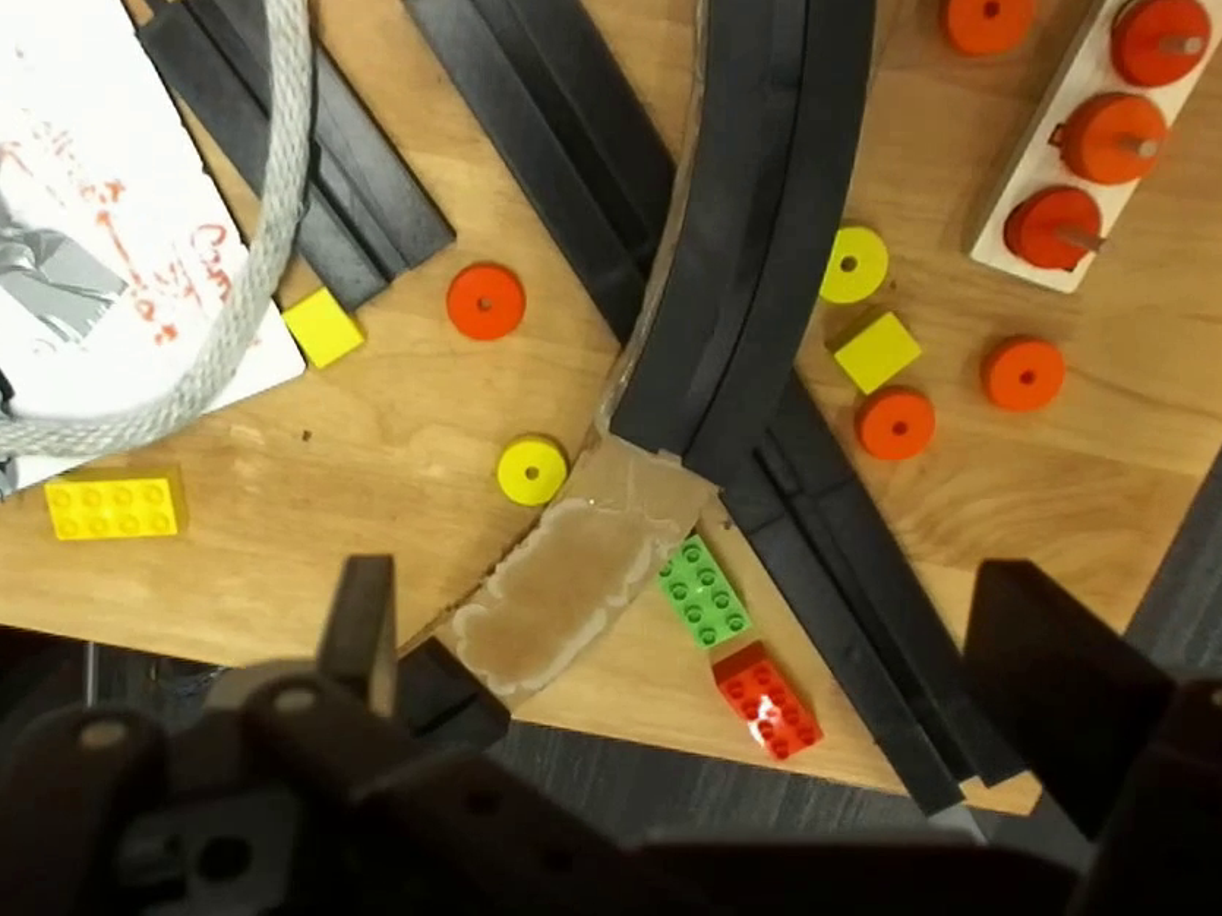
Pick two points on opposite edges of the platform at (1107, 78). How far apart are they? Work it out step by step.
Actual size ~ 5.5 cm
Edge pixels: (1070, 57), (1177, 118)
Size in pixels = sqrt((1177 - 1070)**2 + (118 - 57)**2) = 123 px
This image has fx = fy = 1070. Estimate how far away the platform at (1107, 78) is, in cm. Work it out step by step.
Depth = focal length * actual size / size in pixels = 1070 * 5.5 / 123 = 47.8 cm
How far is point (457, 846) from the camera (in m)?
0.085
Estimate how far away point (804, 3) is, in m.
0.430
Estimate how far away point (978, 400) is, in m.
0.540
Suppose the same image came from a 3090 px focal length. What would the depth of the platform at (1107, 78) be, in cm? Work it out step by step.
Depth = focal length * actual size / size in pixels = 3090 * 5.5 / 123 = 138.2 cm
